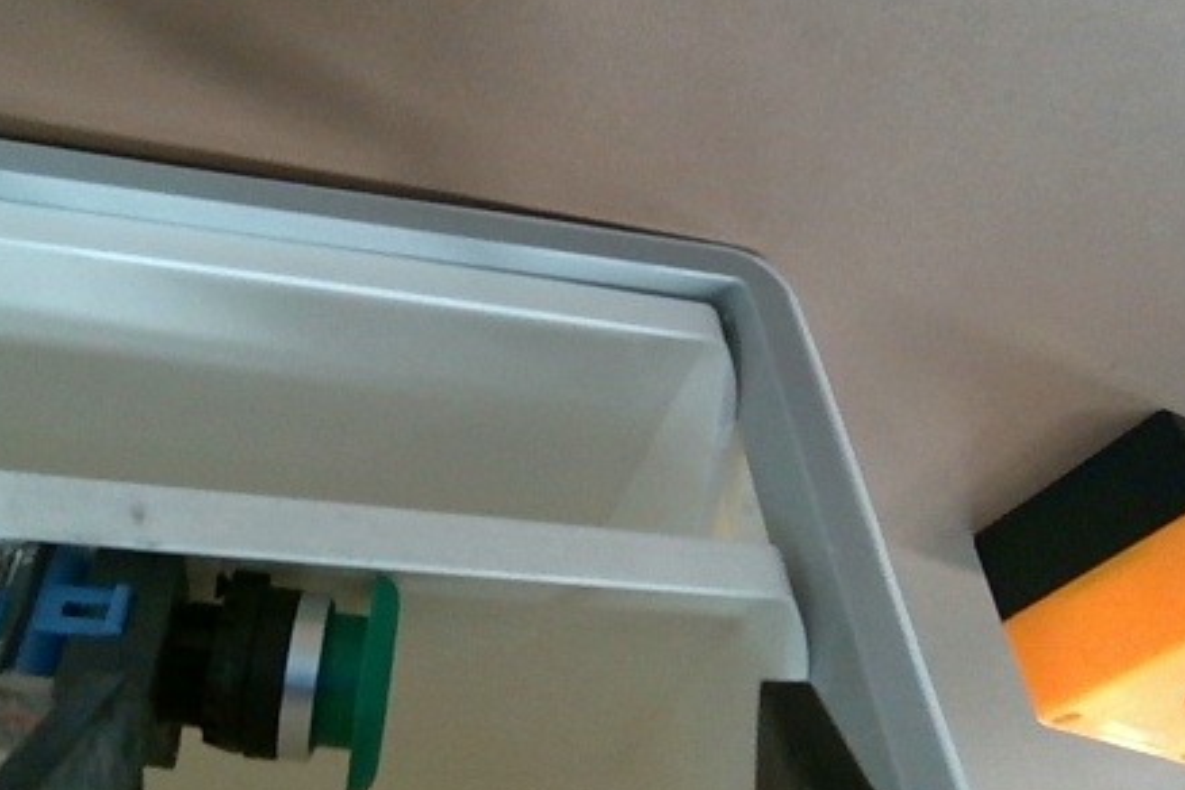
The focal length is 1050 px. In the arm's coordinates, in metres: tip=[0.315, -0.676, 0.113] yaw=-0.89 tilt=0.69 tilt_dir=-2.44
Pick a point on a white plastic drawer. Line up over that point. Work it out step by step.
White plastic drawer: pixel (453, 547)
Going straight down, the gripper lands at: (448, 738)
Gap right in the image ≈ 0.001 m
Gap up in the image ≈ 0.003 m
Image right, in the arm's axes = (cos(yaw), sin(yaw)) = (cos(-0.89), sin(-0.89)) = (0.629, -0.777)
Image up, in the arm's axes = (-sin(yaw), cos(yaw)) = (0.777, 0.629)
Move = gap right * image right + gap up * image up = 0.001 * (0.629, -0.777) + 0.003 * (0.777, 0.629) = (0.003, 0.001) m
Target = tip + move = (0.315, -0.676) + (0.003, 0.001) = (0.318, -0.675) m
Length of the move = sqrt(0.003^2 + 0.001^2) = 0.003 m
Already lined up (within 0.02 m)? 0.003 < 0.02, so yes
